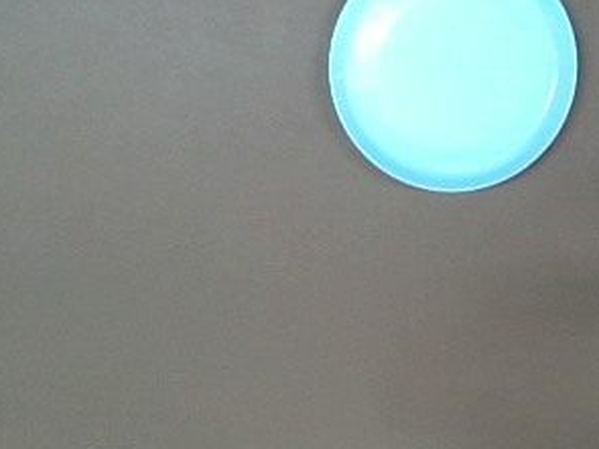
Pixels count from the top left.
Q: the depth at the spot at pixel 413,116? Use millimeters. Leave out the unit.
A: 599
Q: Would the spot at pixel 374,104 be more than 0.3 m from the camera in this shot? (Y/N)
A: Y
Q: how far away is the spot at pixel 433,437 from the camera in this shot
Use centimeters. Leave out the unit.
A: 64.8
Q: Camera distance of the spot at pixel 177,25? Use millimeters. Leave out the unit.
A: 629
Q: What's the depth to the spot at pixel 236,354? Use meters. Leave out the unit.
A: 0.668
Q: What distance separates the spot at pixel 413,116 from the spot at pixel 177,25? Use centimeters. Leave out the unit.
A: 19.7
